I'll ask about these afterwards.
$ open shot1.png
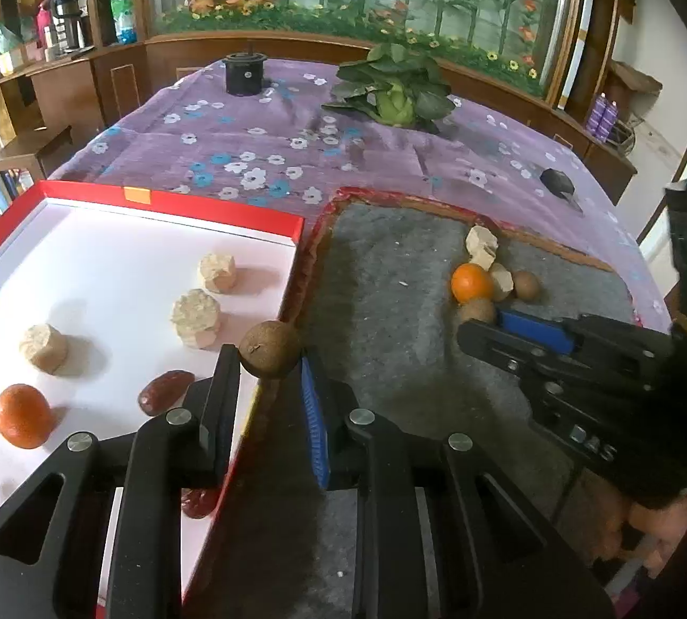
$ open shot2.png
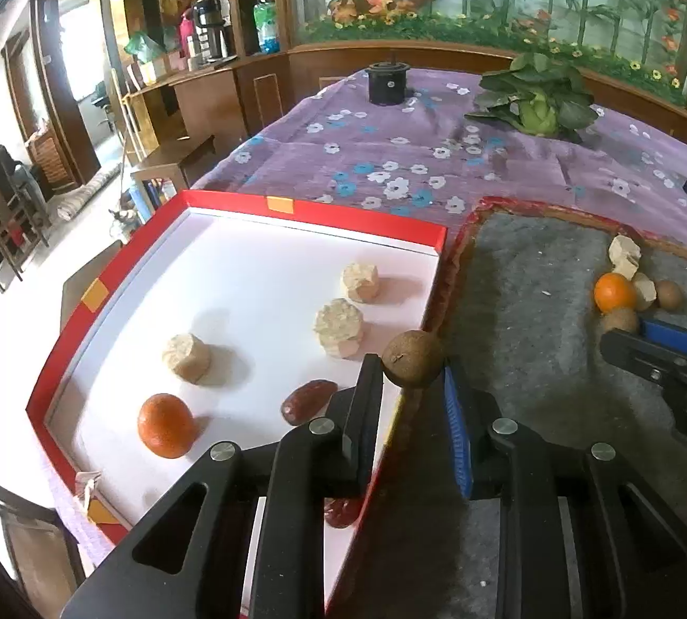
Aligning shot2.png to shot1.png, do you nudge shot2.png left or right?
left
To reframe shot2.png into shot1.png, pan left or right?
right
